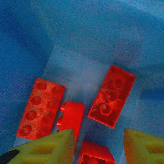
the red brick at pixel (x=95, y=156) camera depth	123 mm
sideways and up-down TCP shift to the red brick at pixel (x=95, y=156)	left 3 mm and down 41 mm
